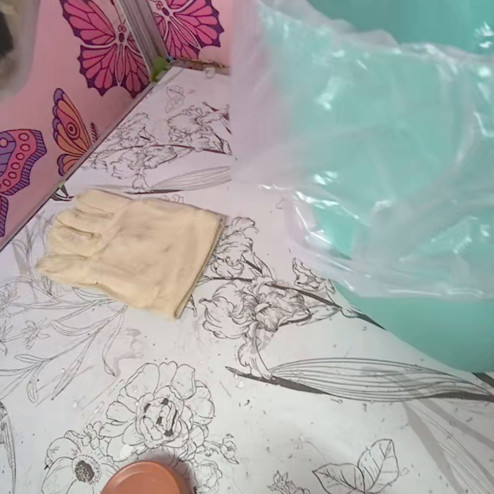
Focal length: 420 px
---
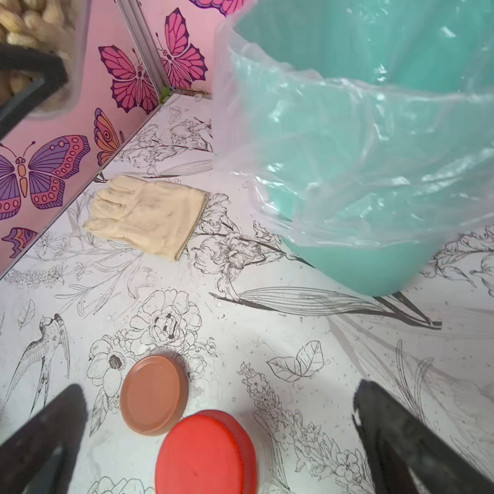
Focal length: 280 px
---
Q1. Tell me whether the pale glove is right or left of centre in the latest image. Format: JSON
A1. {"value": "left"}

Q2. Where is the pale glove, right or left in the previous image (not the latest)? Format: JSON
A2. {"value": "left"}

